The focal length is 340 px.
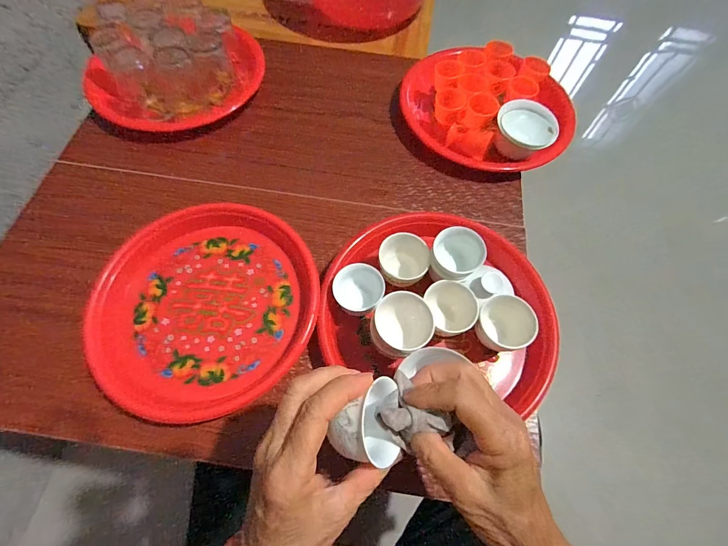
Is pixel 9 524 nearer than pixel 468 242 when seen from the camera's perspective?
No

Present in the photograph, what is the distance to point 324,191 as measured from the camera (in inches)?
18.22

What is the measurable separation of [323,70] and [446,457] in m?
0.594

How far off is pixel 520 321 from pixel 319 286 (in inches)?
8.73

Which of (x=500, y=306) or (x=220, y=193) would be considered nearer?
(x=500, y=306)

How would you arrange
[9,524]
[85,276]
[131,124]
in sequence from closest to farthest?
1. [85,276]
2. [131,124]
3. [9,524]

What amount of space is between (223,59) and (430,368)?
0.543 metres

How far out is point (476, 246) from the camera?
1.233ft

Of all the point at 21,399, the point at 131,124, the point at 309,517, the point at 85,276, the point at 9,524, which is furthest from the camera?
the point at 9,524

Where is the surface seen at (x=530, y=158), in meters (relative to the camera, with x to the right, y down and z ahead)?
(0.230, -0.158, 0.467)

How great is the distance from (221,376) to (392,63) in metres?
0.547

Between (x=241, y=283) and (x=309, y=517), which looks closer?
(x=309, y=517)

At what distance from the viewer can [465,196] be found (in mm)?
465

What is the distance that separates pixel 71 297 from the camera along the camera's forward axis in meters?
0.383

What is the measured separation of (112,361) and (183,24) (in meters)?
0.465

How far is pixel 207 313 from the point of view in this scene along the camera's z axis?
1.246ft

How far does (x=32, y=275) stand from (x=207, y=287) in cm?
20.5

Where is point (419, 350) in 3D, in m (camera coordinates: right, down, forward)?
(0.052, 0.073, 0.318)

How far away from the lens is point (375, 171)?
1.557 ft

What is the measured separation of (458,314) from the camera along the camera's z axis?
37.8 centimetres

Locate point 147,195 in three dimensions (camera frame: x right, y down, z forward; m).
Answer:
(-0.286, -0.103, 0.447)

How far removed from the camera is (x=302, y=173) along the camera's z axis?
474 mm

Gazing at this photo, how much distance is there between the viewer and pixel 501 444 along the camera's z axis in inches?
7.83
